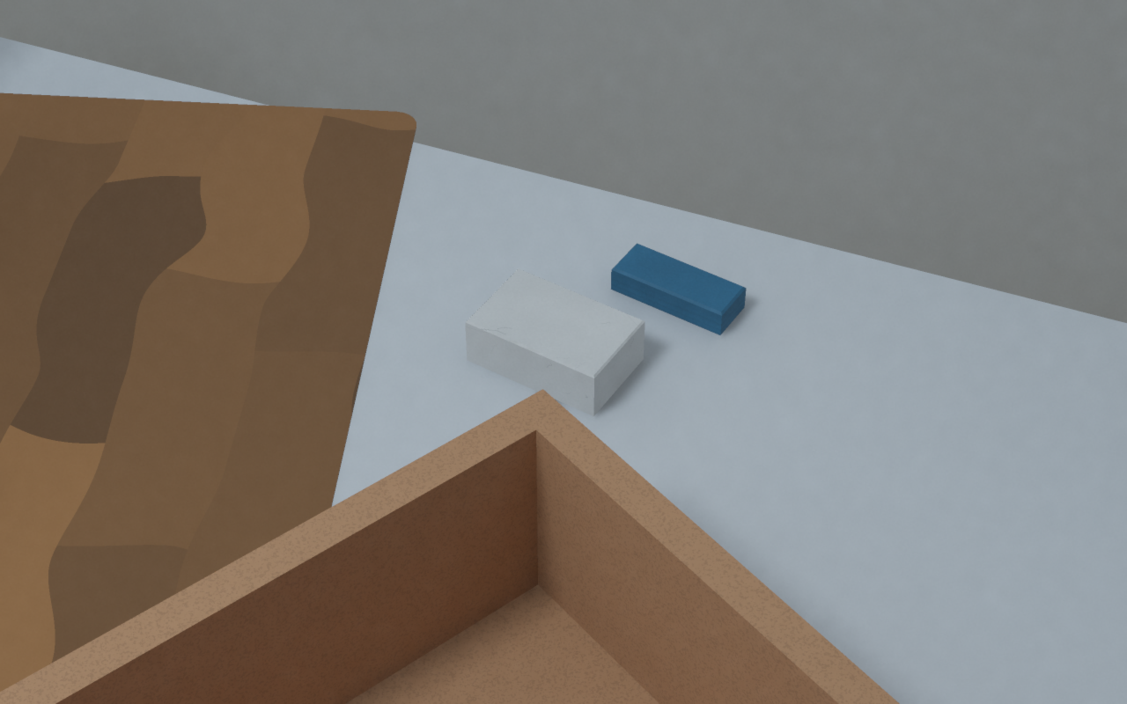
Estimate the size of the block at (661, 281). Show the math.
Physical size ≈ 5.0 cm
Endpoints: (617, 263), (738, 313)
Apparent size = √((738 - 617)² + (313 - 263)²) = 131 px
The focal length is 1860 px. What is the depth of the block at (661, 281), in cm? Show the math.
Distance from the camera = focal length × physical size / apparent size = 1860 × 5.0 / 131 = 71.0 cm
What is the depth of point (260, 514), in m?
0.629
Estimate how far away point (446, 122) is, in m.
1.077
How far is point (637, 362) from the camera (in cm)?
68.1
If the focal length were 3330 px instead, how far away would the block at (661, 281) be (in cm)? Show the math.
Distance from the camera = focal length × physical size / apparent size = 3330 × 5.0 / 131 = 127.1 cm
